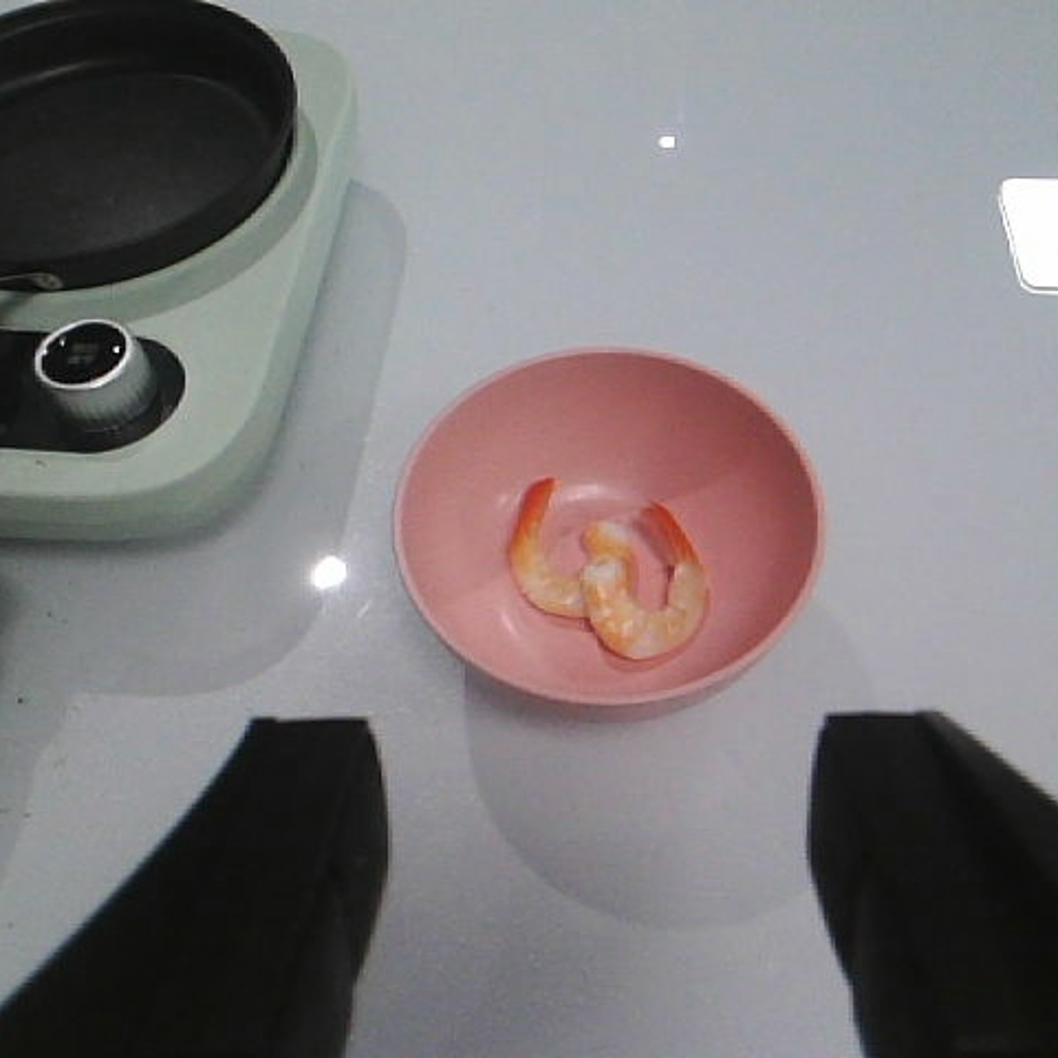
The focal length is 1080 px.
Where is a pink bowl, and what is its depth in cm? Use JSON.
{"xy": [635, 428], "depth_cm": 39.2}
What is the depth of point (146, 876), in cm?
8.8
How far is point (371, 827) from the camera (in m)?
0.11
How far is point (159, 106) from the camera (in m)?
0.46
